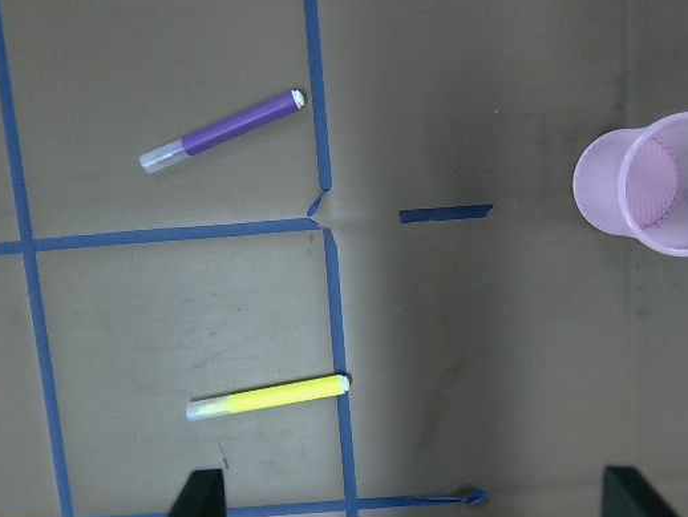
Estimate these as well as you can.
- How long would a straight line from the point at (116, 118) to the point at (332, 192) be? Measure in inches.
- approximately 6.9 in
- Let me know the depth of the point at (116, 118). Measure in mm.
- approximately 480 mm
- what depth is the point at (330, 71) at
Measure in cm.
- approximately 46.8 cm
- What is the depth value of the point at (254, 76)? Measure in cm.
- approximately 47.1 cm
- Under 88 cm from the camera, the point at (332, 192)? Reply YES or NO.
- YES
